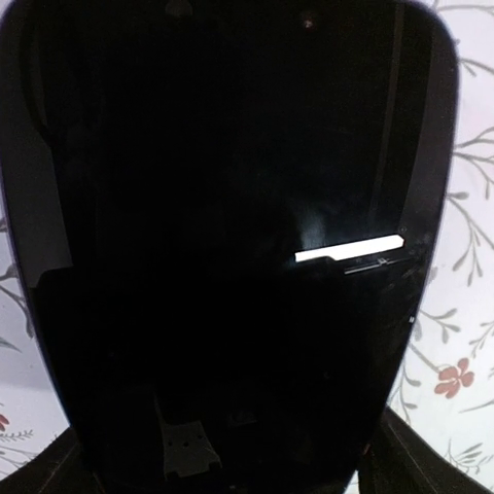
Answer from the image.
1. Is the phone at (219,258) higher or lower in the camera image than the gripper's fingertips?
higher
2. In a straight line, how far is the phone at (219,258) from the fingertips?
4.8cm
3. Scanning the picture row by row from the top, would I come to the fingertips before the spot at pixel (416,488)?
yes
